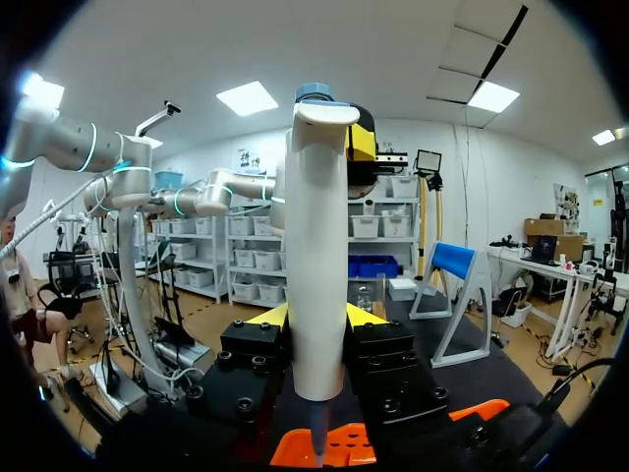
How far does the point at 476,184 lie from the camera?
2.308 meters

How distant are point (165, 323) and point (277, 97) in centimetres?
256.0

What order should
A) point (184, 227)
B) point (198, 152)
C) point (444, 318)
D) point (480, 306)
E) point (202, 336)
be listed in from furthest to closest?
point (198, 152) > point (184, 227) > point (480, 306) > point (202, 336) > point (444, 318)

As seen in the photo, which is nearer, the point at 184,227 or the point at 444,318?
the point at 444,318

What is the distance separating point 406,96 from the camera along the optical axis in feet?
6.479

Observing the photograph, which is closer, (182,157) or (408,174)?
(408,174)

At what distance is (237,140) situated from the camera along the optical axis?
10.229ft

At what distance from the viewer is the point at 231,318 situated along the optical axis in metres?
2.153

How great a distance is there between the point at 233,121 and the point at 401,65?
2414 millimetres

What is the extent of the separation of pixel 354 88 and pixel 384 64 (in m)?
0.532

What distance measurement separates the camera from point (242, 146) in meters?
3.094

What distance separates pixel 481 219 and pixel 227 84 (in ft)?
12.148

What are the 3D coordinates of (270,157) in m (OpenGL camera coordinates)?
(-0.724, 1.095, -2.974)

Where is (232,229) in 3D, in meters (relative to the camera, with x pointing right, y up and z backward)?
(-1.118, 0.003, -2.544)

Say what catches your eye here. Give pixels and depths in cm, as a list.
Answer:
- white pipette [316, 247]: 11.1 cm

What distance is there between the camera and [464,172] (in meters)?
2.332

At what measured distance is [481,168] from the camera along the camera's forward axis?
2.276 meters

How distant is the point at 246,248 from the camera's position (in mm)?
2983
